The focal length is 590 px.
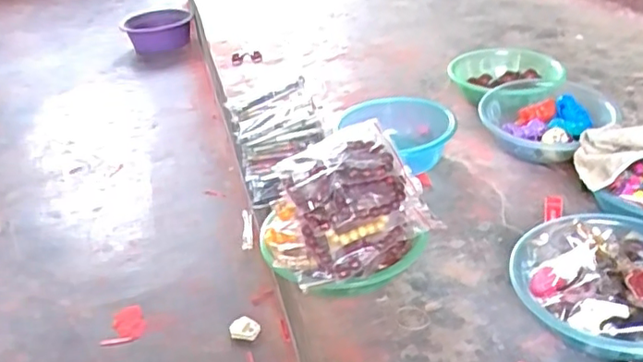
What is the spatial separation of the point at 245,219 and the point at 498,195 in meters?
0.537

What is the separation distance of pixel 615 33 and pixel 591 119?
2.000 feet

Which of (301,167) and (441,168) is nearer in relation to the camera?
(301,167)

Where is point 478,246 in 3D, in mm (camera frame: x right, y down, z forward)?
(235, 98, 890)

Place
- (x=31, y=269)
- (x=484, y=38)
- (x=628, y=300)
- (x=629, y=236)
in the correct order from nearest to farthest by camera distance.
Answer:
(x=628, y=300), (x=629, y=236), (x=31, y=269), (x=484, y=38)

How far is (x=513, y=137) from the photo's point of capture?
3.433 ft

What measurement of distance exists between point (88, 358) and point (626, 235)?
0.883 meters

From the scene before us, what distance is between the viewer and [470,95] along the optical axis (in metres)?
1.185

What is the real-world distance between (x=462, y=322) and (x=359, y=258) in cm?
15.8

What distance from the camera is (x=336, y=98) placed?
134.7 centimetres

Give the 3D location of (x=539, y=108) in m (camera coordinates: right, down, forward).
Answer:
(0.406, -0.135, 1.104)

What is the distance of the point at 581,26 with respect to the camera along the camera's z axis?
62.90 inches

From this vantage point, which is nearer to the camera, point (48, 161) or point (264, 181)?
point (264, 181)

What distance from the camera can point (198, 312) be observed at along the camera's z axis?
108.5cm

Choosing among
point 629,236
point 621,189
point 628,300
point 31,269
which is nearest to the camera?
point 628,300

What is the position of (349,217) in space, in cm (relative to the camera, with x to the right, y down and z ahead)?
(3.6, 4.6, 75.0)

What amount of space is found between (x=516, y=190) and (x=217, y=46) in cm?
103.0

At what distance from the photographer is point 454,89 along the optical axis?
4.452 ft

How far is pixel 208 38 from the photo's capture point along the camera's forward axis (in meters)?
1.597

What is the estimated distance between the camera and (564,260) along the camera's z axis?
2.410ft

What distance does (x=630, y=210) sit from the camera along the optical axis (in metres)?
0.833

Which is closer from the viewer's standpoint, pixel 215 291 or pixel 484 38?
pixel 215 291

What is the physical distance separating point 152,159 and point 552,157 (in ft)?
3.383
